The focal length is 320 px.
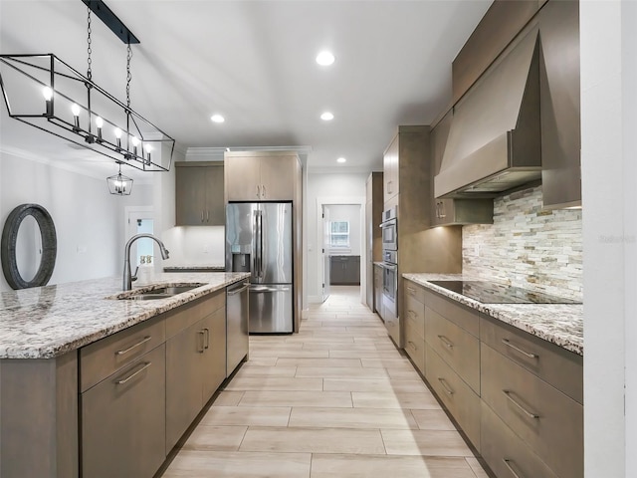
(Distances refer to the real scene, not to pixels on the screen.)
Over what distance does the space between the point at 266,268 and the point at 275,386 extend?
71.5 inches

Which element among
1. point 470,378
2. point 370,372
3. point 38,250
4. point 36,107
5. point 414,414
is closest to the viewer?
point 470,378

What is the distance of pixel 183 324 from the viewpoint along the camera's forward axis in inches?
71.1

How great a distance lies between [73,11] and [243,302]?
246 cm

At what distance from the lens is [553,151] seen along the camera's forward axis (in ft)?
4.65

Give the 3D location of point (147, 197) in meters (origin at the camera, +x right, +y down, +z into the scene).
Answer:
(-3.86, -0.93, 7.30)

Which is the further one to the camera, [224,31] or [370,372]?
[370,372]

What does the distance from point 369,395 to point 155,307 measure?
1787mm

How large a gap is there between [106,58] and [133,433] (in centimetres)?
277

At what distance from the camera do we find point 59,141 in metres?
4.72

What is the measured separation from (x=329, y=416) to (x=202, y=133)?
12.7 feet

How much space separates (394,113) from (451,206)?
1512mm

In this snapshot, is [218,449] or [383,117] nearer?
[218,449]

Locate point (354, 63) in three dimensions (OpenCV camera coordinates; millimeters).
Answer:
(302, -1460, 2680)

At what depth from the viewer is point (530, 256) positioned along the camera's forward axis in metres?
2.17

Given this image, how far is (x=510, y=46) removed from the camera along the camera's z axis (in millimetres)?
1755

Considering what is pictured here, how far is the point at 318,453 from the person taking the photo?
1.81 meters

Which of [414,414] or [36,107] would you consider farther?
[36,107]

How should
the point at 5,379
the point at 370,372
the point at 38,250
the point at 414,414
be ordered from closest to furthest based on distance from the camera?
1. the point at 5,379
2. the point at 414,414
3. the point at 370,372
4. the point at 38,250

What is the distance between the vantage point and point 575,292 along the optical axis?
172cm

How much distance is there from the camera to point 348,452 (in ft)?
5.97

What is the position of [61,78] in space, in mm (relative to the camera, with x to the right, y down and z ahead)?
(-2406, -1503, 3016)

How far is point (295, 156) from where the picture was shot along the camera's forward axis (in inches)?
172
